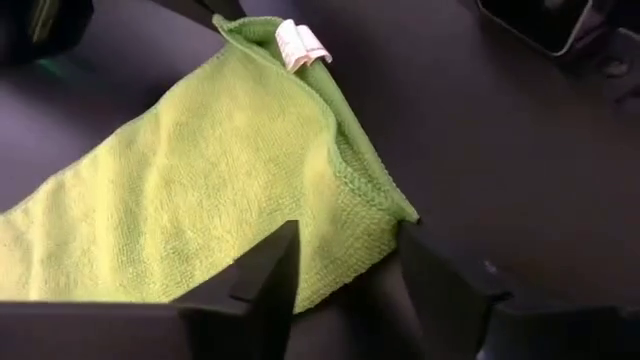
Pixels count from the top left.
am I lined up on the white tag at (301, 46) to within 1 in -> no
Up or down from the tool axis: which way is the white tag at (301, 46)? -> up
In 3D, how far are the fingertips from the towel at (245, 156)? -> 7 cm
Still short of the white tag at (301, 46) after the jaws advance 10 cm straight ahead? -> no
